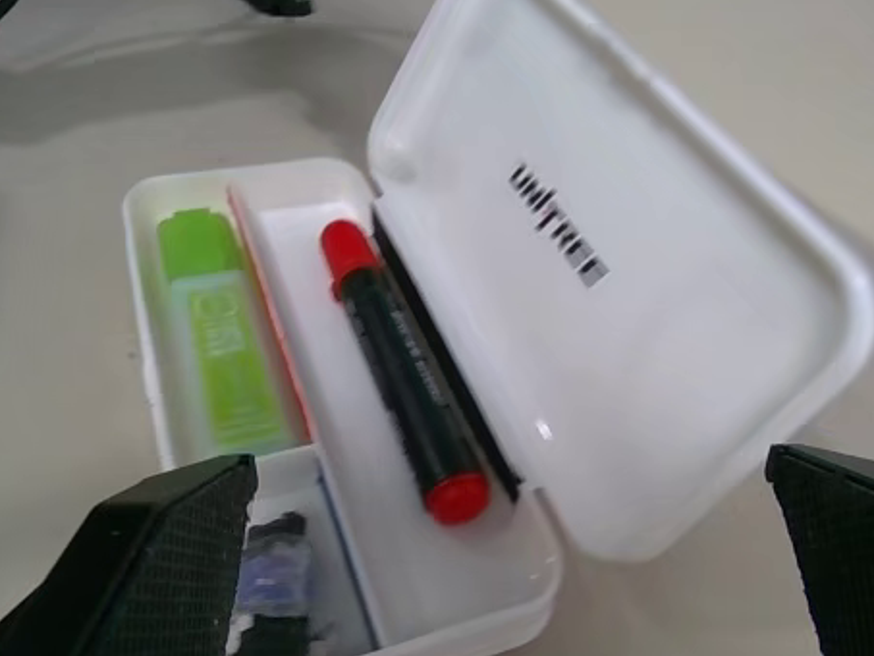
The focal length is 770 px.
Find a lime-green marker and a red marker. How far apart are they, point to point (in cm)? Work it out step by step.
Lime-green marker: pixel (230, 367), depth: about 21.7 cm
Red marker: pixel (440, 458), depth: about 19.7 cm
Offset in the image plane: about 6.5 cm
Depth offset = 21.7 - 19.7 = 2.0 cm
Straight-line distance = sqrt(offset in the image plane^2 + depth offset^2) = sqrt(6.5^2 + 2.0^2) = 6.8 cm
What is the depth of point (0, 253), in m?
0.265
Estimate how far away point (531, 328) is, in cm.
21.1
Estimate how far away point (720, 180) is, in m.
0.155
